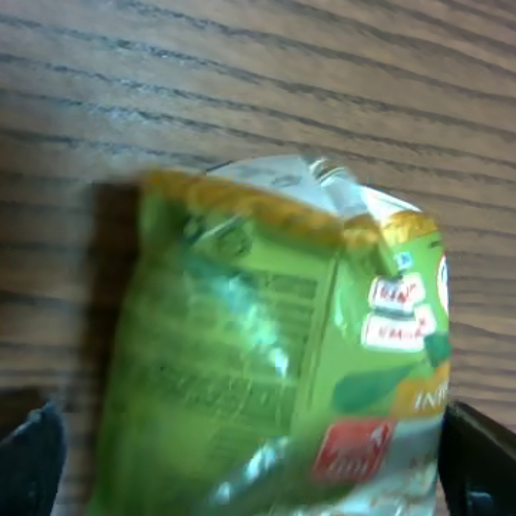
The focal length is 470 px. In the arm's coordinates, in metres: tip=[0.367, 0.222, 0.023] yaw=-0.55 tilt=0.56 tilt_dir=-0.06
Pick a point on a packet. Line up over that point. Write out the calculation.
Packet: at (278, 371)
Going straight down, the gripper lands at: (246, 426)
Offset right in the image ~ -0.003 m
Offset up in the image ~ 0.019 m
Image right, in the arm's axes = (cos(yaw), sin(yaw)) = (cos(-0.55), sin(-0.55)) = (0.853, -0.523)
Image up, in the arm's axes = (-sin(yaw), cos(yaw)) = (0.523, 0.853)
Move = offset right * image right + offset up * image up = -0.003 * (0.853, -0.523) + 0.019 * (0.523, 0.853) = (0.007, 0.018) m
Target = tip + move = (0.367, 0.222) + (0.007, 0.018) = (0.374, 0.240) m
Length of the move = sqrt(0.007**2 + 0.018**2) = 0.019 m
Lined up to begin with (within 0.02 m)? 0.019 < 0.02, so yes
